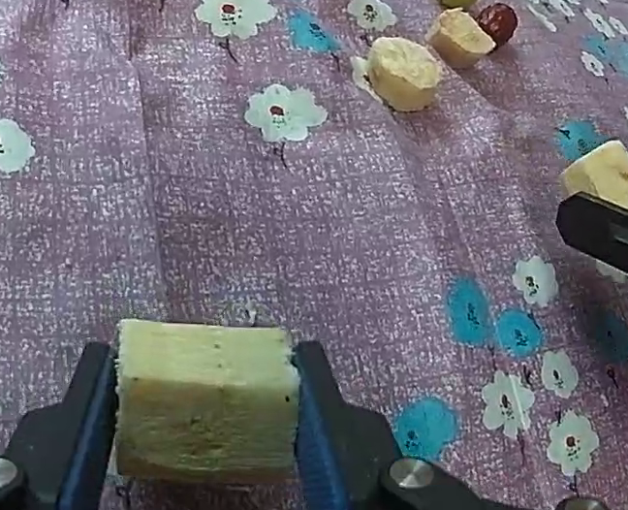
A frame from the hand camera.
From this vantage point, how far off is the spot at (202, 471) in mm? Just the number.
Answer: 112
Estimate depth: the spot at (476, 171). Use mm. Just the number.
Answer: 221
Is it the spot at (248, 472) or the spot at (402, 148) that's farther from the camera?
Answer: spot at (402, 148)
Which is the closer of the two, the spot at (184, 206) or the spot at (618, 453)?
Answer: spot at (184, 206)
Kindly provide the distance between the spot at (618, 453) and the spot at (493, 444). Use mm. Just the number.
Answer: 66
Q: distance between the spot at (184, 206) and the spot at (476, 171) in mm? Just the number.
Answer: 115
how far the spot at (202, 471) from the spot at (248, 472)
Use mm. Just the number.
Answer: 9
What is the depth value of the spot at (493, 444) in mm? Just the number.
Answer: 175
